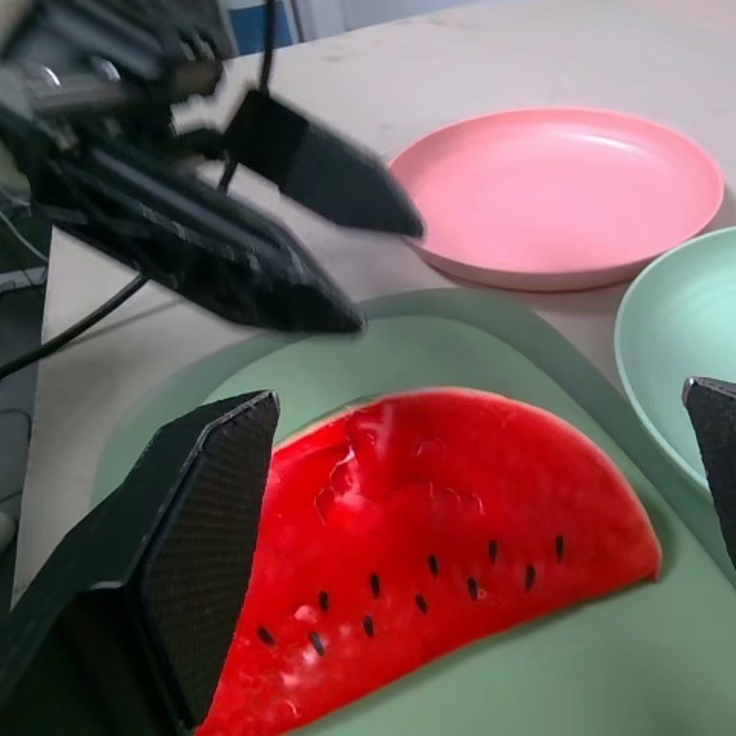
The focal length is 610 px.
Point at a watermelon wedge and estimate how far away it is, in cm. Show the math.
Location: (439, 517)
Endpoints: (336, 415), (437, 656)
Span in pixels = sqrt((437 - 336)^2 + (656 - 415)^2) = 261 px
Actual span: about 7.4 cm
Distance from the camera = focal length * actual span / span in pixels = 610 * 7.4 / 261 = 17.3 cm
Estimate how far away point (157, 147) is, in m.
0.17
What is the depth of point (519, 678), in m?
0.17
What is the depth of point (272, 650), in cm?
16.1
